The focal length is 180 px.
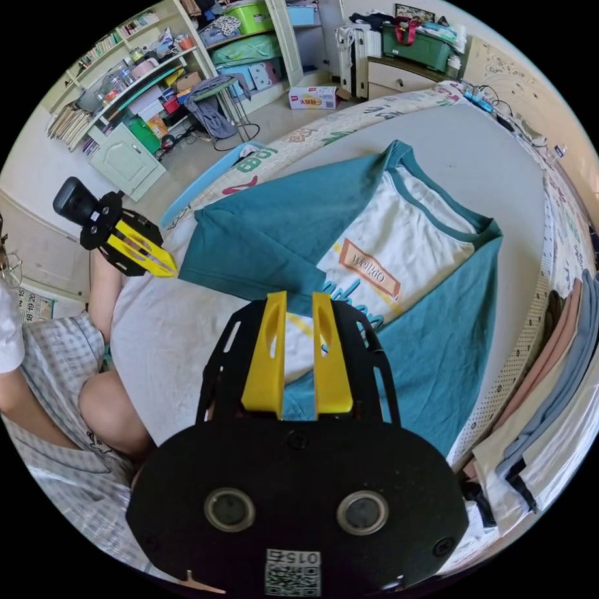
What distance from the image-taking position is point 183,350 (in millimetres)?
261

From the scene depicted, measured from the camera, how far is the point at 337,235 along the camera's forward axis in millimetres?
268

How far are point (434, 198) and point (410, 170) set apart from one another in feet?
0.247

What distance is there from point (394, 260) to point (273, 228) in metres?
0.196

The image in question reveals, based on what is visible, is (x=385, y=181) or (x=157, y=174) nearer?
(x=385, y=181)

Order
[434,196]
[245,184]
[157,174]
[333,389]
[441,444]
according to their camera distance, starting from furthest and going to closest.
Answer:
[157,174] → [245,184] → [434,196] → [441,444] → [333,389]

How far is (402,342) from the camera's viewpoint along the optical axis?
220 millimetres

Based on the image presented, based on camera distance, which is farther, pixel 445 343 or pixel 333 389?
pixel 445 343

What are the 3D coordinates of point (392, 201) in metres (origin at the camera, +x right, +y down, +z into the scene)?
(0.158, -0.167, 0.266)

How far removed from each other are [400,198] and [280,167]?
0.872 feet

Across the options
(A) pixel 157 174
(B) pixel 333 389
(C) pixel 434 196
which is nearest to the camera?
(B) pixel 333 389

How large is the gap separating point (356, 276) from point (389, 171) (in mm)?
231

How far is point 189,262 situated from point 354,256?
0.277m

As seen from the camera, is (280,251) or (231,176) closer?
(280,251)

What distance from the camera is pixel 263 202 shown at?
0.300 m

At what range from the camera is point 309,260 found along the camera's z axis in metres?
0.264

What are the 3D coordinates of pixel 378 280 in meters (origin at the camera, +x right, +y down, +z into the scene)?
(0.110, -0.026, 0.244)

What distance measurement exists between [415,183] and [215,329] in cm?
43.1

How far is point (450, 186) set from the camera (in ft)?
0.872

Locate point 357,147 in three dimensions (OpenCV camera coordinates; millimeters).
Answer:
(129, -345, 323)

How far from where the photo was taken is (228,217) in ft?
0.959

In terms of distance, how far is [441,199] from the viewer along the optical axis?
24.9 centimetres

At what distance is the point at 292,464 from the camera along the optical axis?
38 millimetres
